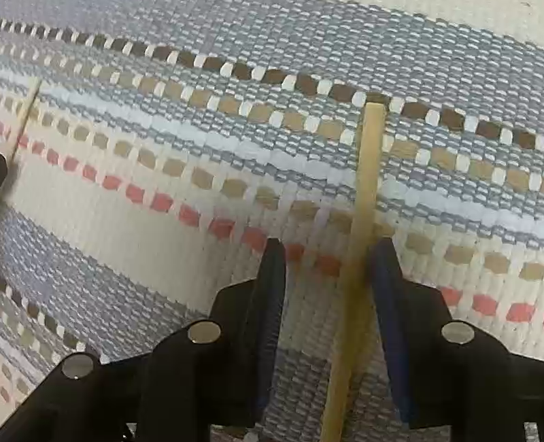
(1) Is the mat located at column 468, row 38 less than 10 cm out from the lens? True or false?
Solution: false
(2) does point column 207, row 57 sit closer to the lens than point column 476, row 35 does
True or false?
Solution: false
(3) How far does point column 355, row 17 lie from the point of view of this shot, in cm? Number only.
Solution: 13.9
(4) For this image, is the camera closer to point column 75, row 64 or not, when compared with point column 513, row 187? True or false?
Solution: false
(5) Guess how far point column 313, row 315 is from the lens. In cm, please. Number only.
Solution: 13.4
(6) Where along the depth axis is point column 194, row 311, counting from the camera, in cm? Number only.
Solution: 14.5
